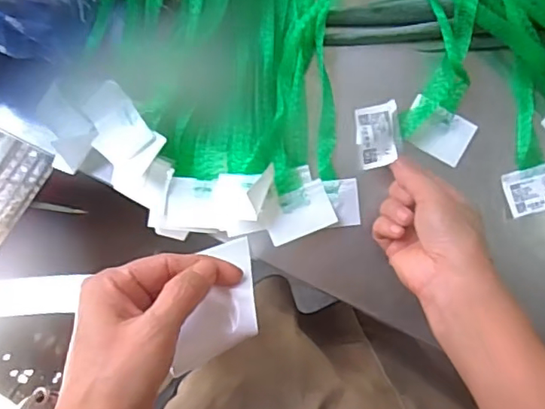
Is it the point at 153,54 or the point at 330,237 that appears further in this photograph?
the point at 330,237

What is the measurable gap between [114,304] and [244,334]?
0.076 meters

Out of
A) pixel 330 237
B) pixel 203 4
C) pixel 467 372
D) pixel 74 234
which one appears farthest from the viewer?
pixel 74 234

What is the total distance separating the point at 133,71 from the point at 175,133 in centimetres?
5.6

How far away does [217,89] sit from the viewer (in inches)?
18.09

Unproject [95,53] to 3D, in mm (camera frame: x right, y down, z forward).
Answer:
(-135, -116, 446)

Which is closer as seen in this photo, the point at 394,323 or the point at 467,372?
the point at 467,372

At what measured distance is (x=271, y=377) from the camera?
39.8cm

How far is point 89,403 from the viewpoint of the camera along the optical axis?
272mm

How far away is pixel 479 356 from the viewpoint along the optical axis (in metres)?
0.341

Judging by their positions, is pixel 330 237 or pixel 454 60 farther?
pixel 330 237

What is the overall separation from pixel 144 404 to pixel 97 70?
27.7 centimetres

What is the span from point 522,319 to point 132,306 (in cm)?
24.2

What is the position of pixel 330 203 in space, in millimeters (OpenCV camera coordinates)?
(50, -1, 473)

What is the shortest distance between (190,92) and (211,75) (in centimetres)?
2.2

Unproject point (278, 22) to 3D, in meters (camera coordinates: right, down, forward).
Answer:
(0.006, -0.151, 0.473)

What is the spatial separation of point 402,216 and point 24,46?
1.016 ft

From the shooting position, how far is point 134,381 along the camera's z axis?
10.89 inches

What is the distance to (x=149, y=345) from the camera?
27.8 centimetres

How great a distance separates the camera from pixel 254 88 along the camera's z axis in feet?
1.524

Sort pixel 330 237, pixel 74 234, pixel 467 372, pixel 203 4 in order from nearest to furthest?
1. pixel 467 372
2. pixel 203 4
3. pixel 330 237
4. pixel 74 234

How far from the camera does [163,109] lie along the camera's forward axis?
45.5 cm

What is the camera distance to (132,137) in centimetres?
44.5
